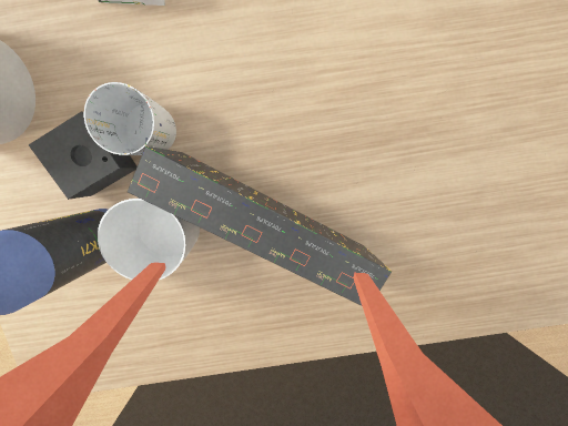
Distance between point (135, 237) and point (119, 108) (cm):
14.9
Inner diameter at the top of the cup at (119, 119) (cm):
6.3
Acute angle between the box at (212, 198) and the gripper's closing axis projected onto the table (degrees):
25
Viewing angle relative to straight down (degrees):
10
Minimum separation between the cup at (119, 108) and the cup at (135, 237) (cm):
4.3
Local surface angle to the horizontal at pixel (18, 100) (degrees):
84
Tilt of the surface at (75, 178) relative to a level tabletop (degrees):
0
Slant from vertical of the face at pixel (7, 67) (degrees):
6
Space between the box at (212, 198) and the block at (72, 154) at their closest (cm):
4.0
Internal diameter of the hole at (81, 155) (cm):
2.3
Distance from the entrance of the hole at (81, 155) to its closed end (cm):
0.5
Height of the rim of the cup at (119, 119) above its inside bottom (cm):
5.6
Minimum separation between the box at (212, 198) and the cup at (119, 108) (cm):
1.1
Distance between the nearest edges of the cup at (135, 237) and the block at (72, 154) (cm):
3.8
